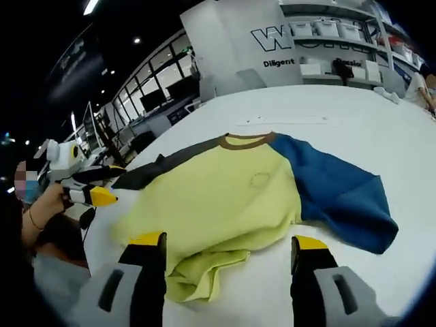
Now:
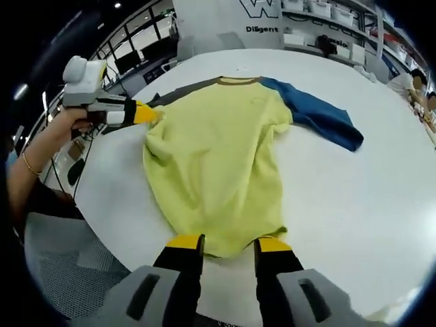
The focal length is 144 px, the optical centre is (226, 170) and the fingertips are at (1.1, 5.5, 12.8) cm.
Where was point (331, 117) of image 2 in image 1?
[357, 207]
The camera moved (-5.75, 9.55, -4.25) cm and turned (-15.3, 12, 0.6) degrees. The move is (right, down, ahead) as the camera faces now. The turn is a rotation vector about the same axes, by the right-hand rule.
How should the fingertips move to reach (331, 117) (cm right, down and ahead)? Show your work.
In image 1: (357, 207)
Lens distortion: too large to triangulate
Depth by eye ≈ 18.3 cm
Right of the camera ≈ 17.8 cm
Down from the camera ≈ -9.0 cm
Offset = (right, down, depth) − fingertips = (17.8, -9.0, 18.3) − (1.1, 5.5, 12.8) = (16.7, -14.5, 5.5) cm
Would the fingertips close on that exact spot? no
